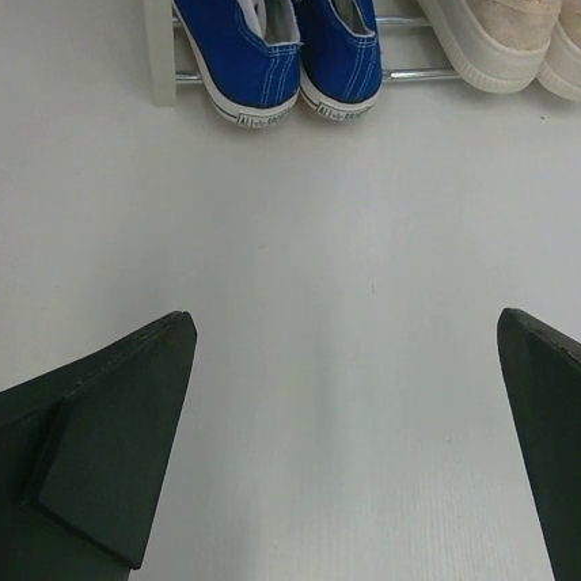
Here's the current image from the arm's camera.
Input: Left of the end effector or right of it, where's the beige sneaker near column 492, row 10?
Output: right
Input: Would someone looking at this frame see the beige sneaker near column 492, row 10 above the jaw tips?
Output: yes
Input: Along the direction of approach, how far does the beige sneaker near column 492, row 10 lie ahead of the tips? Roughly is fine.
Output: about 33 centimeters
